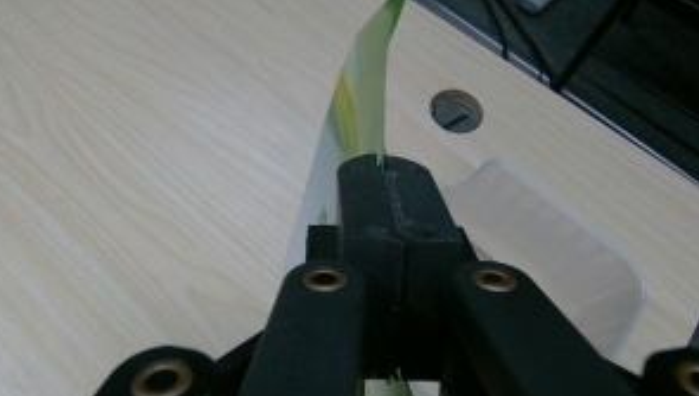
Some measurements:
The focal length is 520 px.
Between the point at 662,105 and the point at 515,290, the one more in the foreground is the point at 515,290.
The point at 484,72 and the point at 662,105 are 105 centimeters apart.
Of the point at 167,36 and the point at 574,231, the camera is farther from the point at 167,36.
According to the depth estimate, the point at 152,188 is 41 centimeters from the camera.
